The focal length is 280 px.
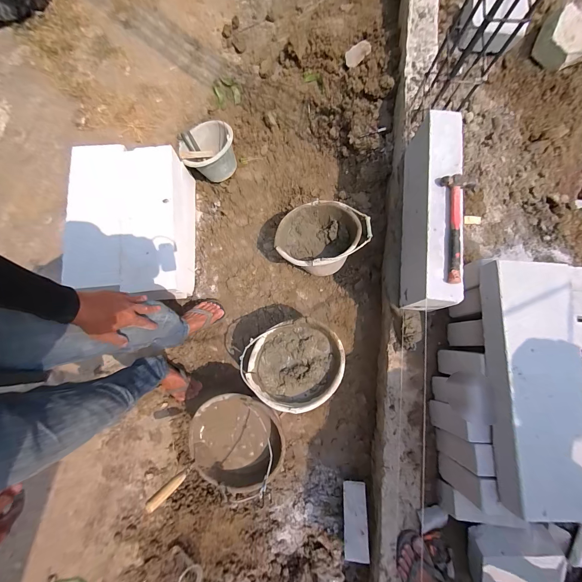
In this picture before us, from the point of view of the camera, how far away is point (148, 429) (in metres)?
1.096

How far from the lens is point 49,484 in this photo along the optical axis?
100.2cm

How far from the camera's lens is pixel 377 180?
1.105 m

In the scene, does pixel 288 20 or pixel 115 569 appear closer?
pixel 115 569

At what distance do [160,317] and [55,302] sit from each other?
22.4 centimetres

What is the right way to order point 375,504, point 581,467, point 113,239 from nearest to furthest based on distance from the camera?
point 581,467
point 375,504
point 113,239

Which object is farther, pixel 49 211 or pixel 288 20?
pixel 288 20

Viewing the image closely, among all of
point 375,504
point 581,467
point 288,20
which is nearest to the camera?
point 581,467

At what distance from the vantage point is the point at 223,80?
134.8cm

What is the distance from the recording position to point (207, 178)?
1.253 m

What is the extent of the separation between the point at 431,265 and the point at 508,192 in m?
0.629

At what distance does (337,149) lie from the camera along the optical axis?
119.4 cm

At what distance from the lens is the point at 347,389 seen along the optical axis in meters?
1.002

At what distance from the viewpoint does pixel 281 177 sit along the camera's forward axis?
1229 millimetres

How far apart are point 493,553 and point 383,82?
59.42 inches

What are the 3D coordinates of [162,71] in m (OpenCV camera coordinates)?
(-0.615, -1.047, 1.336)

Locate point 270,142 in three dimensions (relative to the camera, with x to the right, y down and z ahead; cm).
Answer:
(-9.1, -67.1, 126.7)

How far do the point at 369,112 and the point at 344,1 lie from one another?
24.50 inches

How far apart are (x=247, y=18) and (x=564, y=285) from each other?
179.0 centimetres

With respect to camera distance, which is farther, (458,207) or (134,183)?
(134,183)

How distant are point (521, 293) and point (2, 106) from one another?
76.41 inches

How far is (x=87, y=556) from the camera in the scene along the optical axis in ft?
3.210

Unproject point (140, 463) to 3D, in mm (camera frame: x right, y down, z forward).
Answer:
(-577, 662, 1076)
